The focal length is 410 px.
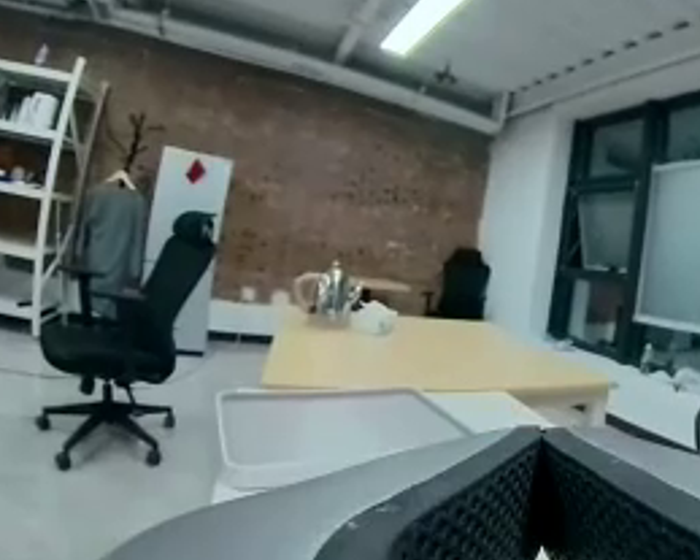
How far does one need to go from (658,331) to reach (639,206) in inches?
39.50

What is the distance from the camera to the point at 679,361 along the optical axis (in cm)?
221.9

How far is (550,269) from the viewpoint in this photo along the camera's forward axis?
348.2cm

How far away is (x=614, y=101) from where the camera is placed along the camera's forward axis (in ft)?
8.97

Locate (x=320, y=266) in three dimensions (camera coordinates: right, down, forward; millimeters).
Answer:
(-288, -128, 4187)

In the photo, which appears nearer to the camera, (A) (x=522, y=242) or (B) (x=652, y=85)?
(B) (x=652, y=85)

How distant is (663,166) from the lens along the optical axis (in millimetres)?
2375

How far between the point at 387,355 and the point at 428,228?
10.700 feet

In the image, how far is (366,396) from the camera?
2.779ft

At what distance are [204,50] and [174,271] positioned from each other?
93.31 inches

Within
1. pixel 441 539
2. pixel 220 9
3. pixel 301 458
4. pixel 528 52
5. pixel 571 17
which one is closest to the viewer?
pixel 441 539

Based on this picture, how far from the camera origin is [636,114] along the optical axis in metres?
2.71

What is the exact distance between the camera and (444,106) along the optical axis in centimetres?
389.3

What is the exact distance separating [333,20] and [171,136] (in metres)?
1.75

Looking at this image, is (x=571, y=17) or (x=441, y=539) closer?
(x=441, y=539)

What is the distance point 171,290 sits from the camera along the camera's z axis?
6.881 feet

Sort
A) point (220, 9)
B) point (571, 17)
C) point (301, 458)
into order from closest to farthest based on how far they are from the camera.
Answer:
point (301, 458) < point (571, 17) < point (220, 9)

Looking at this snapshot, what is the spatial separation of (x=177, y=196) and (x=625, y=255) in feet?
11.97

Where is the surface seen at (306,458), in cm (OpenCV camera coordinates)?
(-7.2, 25.2, 60.6)

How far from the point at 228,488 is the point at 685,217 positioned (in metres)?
3.05

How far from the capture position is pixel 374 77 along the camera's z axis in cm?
365.5

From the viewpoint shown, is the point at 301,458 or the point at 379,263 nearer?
the point at 301,458

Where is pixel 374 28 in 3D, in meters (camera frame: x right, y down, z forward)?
(0.068, -2.156, 3.278)
